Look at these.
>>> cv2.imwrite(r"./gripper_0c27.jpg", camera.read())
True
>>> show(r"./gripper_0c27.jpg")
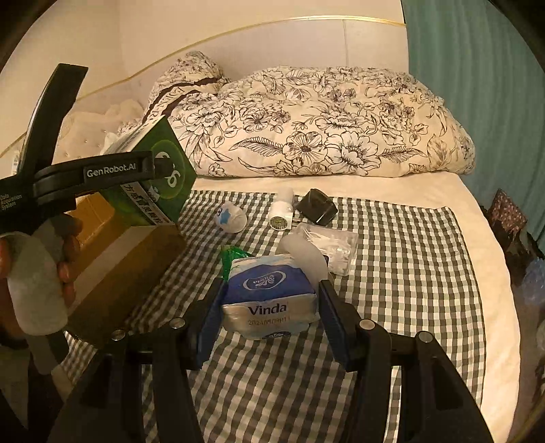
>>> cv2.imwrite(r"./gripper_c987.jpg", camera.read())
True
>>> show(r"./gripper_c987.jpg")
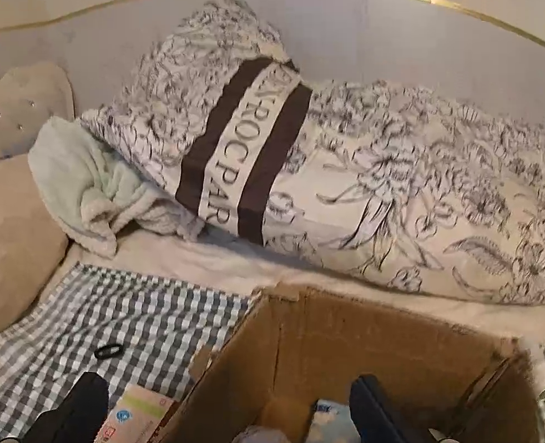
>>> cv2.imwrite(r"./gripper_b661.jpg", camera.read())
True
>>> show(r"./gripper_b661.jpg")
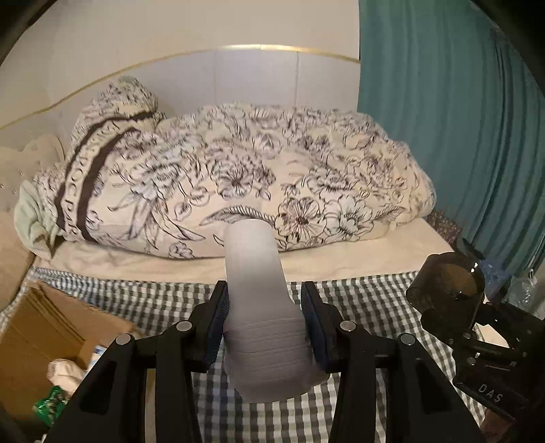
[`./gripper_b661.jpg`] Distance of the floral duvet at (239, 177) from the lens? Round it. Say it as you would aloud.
Thirty-nine centimetres.
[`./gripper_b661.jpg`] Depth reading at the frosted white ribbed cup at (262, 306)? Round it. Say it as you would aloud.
Ten centimetres.
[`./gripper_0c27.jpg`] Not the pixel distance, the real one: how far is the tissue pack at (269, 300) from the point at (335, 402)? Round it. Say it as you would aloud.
Eighteen centimetres.
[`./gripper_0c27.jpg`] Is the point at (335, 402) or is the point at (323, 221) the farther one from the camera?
The point at (323, 221).
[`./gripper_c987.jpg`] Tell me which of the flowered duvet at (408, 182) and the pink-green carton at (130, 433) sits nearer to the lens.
The pink-green carton.
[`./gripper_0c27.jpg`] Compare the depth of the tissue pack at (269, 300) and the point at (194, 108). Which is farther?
The point at (194, 108).
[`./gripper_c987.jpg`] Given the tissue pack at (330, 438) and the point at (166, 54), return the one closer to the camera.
The tissue pack at (330, 438).
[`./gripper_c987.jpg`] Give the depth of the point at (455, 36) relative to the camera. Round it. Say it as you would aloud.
Ninety-two centimetres.
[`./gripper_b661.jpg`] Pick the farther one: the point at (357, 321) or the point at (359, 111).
The point at (359, 111).
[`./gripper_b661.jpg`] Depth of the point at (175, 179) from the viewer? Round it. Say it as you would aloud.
Thirty-seven centimetres.
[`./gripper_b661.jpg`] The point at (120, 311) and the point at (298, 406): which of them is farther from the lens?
The point at (120, 311).
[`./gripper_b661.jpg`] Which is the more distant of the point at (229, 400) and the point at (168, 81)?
The point at (168, 81).
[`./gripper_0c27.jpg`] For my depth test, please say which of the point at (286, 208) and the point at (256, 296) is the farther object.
The point at (286, 208).
